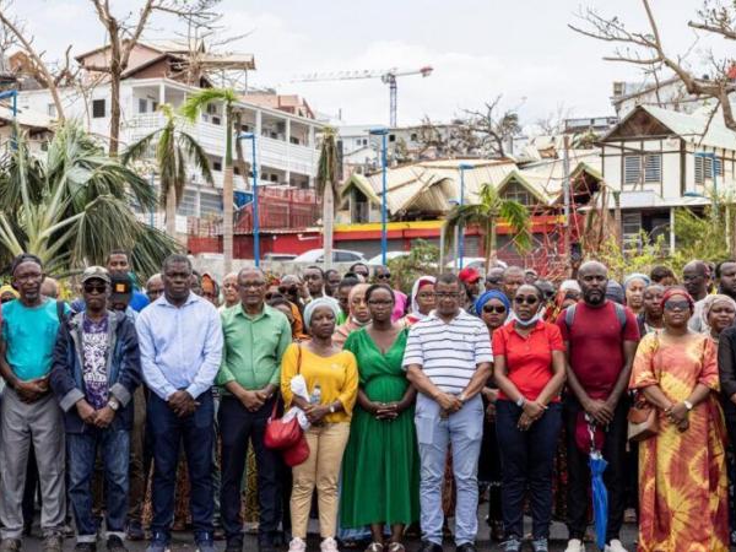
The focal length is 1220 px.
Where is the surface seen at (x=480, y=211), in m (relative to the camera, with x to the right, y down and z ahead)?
(3.55, -2.04, 38.51)

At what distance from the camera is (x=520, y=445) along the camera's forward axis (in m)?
8.83

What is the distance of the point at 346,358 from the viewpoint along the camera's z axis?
8.85 m

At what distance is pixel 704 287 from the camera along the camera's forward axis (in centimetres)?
1051

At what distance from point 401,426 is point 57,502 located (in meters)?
2.56

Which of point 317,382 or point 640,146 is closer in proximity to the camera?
point 317,382

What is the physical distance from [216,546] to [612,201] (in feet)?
123

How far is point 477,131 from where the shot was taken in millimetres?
61700

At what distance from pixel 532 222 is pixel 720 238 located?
11505mm

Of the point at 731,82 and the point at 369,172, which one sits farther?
the point at 369,172

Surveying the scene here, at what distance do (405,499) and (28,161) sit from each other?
1072 cm

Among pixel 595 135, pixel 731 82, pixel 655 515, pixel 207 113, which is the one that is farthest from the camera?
pixel 207 113

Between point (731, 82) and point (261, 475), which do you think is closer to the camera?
point (261, 475)

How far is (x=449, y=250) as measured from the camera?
4324 centimetres

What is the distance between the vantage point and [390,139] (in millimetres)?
71550

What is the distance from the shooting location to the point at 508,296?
10.5 meters

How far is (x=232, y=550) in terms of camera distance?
8.91m

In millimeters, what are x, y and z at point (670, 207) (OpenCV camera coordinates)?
(11106, -2501, 44608)

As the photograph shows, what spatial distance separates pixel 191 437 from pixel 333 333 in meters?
1.27

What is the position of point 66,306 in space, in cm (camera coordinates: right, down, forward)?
(-223, 22, 908)

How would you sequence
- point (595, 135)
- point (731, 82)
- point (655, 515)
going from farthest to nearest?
point (595, 135)
point (731, 82)
point (655, 515)

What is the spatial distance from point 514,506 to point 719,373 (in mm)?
1749

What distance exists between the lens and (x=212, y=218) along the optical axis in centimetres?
5227
